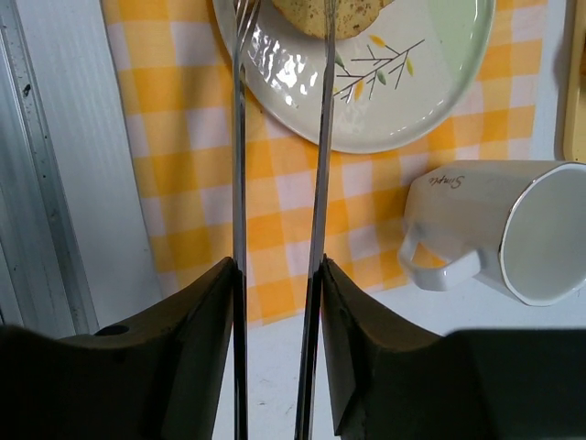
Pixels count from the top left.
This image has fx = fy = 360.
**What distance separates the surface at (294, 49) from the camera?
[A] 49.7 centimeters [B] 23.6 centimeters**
[B]

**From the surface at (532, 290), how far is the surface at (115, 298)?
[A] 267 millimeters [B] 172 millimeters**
[A]

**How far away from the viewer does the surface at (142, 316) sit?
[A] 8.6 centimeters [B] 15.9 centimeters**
[A]

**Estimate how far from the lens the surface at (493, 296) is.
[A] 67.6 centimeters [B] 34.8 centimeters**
[B]

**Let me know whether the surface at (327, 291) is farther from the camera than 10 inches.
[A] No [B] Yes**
[A]

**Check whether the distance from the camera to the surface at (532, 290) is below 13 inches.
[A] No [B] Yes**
[B]

